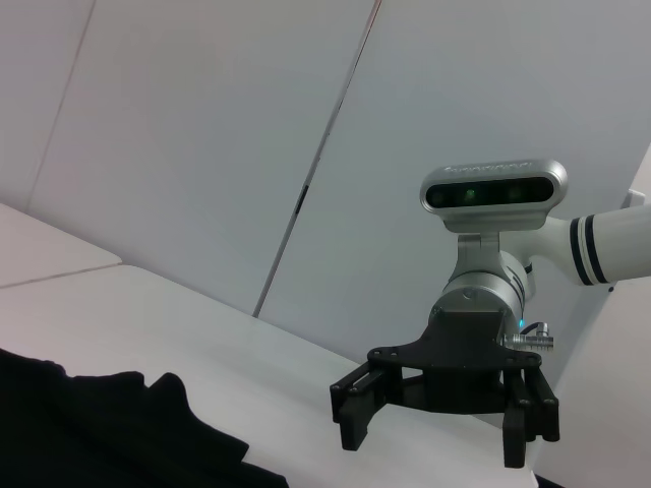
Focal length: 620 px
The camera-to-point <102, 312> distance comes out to 26.7 in.
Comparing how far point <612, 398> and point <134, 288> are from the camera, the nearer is point <134, 288>.
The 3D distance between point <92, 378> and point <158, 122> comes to 20.3 in.
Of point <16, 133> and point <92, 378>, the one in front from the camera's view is point <92, 378>.
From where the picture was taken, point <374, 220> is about 33.8 in away.
